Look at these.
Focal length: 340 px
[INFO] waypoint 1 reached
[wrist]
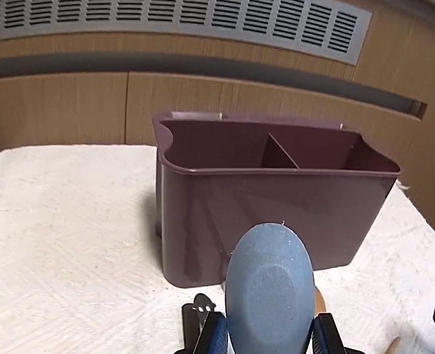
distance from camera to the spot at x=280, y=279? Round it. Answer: approx. 10 centimeters
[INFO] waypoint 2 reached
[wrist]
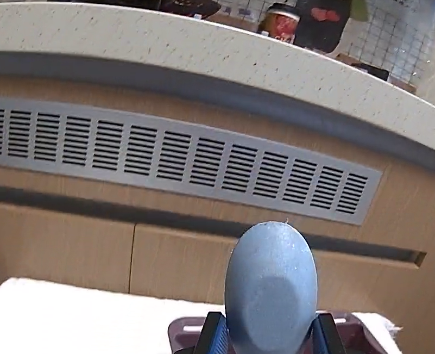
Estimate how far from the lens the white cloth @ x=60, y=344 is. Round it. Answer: approx. 30 centimeters
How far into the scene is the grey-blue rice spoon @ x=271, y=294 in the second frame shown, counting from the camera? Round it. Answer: approx. 10 centimeters
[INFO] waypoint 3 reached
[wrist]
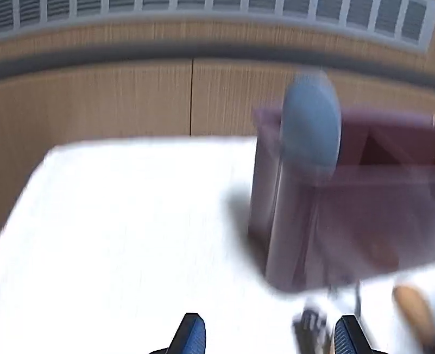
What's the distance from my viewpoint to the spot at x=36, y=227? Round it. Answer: approx. 26 centimeters
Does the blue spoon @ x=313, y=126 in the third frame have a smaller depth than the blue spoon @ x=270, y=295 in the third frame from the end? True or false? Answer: false
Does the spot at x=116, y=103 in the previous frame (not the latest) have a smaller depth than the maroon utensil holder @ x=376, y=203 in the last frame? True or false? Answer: false
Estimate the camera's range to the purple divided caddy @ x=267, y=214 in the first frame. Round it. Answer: approx. 22 centimeters
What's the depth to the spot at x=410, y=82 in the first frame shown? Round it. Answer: approx. 43 centimeters
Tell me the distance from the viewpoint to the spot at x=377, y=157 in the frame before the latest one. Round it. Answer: approx. 39 centimeters
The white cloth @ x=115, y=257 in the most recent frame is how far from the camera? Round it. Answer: approx. 24 centimeters
